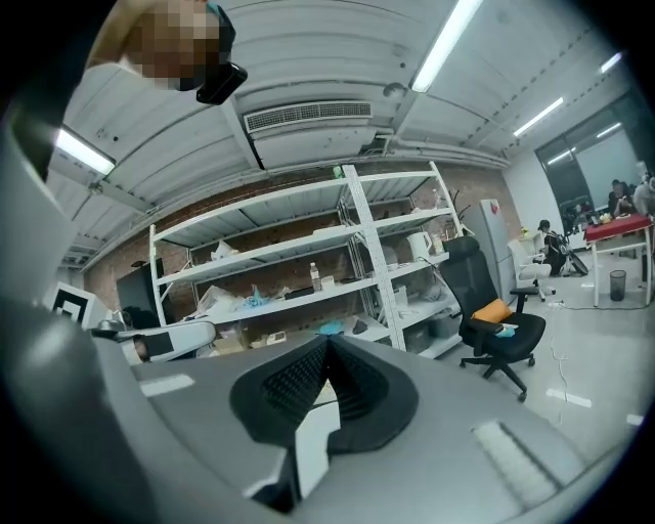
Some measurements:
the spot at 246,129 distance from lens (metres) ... 1.20
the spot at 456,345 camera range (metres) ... 1.21
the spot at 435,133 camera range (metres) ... 1.75
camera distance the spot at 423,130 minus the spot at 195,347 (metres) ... 1.58
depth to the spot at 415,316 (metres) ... 1.11
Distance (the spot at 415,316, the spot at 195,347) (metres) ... 1.35
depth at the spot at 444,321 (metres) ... 1.18
